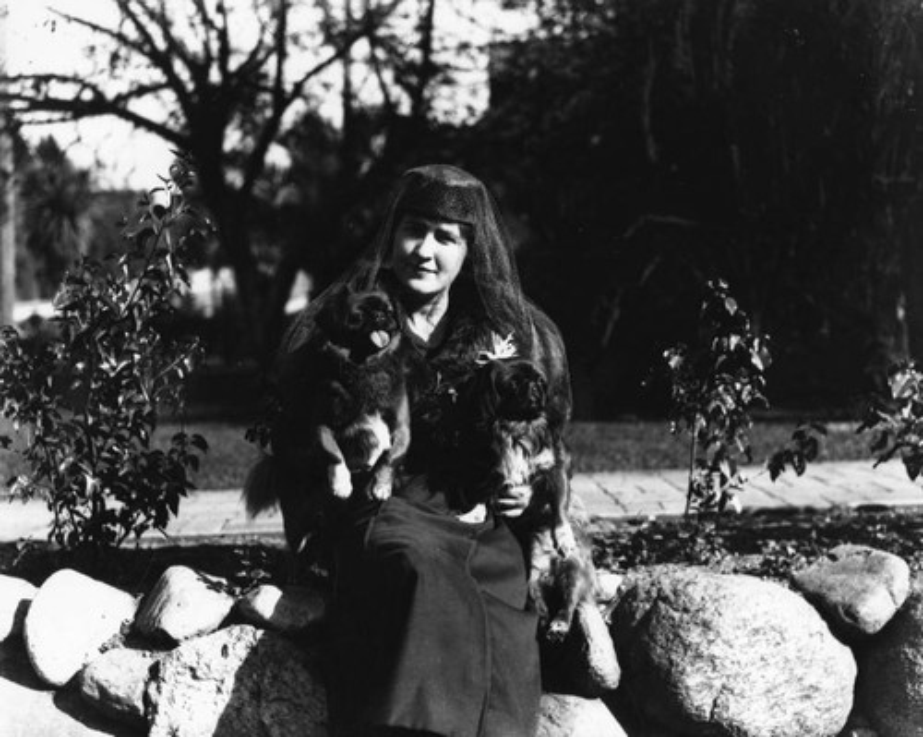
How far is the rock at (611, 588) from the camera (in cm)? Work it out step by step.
Opposite edges: (607, 570), (607, 602)
Actual size ≈ 11.3 cm
Size in pixels = 602 - 570 = 32 px
Focal length ≈ 1090 px
Depth = focal length · actual size / size in pixels = 1090 · 11.3 / 32 = 384.9 cm
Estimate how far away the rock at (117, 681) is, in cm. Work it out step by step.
Opposite edges: (78, 677), (147, 689)
Actual size ≈ 22.1 cm
Size in pixels = √((147 - 78)² + (689 - 677)²) = 70 px
Depth = focal length · actual size / size in pixels = 1090 · 22.1 / 70 = 344.1 cm
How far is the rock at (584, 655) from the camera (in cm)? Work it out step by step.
Opposite edges: (589, 601), (589, 698)
Actual size ≈ 30.7 cm
Size in pixels = 698 - 601 = 97 px
Depth = focal length · actual size / size in pixels = 1090 · 30.7 / 97 = 345.0 cm
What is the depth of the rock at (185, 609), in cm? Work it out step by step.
Opposite edges: (144, 595), (224, 622)
Actual size ≈ 27.4 cm
Size in pixels = √((224 - 144)² + (622 - 595)²) = 84 px
Depth = focal length · actual size / size in pixels = 1090 · 27.4 / 84 = 355.5 cm
